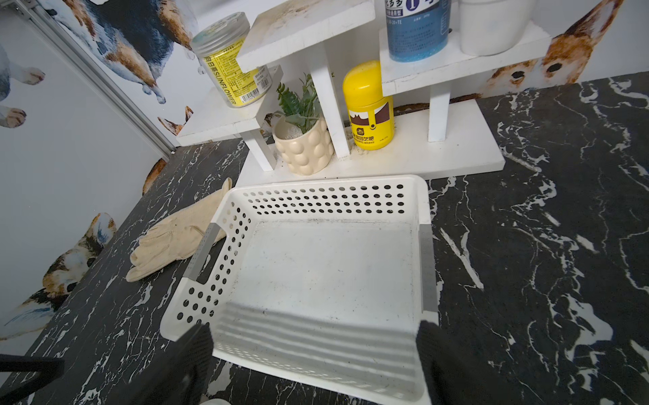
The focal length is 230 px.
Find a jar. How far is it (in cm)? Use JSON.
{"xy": [217, 43], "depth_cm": 29.3}
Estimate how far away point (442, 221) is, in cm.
31.3
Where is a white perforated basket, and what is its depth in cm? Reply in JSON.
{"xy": [307, 301], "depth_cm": 31.0}
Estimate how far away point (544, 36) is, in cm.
20.8
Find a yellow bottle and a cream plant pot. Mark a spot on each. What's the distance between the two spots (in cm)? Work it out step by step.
Yellow bottle: at (370, 108), depth: about 34.5 cm
Cream plant pot: at (307, 151), depth: about 38.6 cm
Difference in the image plane: about 10.9 cm
Depth difference = 38.6 - 34.5 = 4.1 cm
Distance = sqrt(difference in the image plane^2 + depth difference^2) = sqrt(10.9^2 + 4.1^2) = 11.6 cm
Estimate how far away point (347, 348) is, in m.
0.264
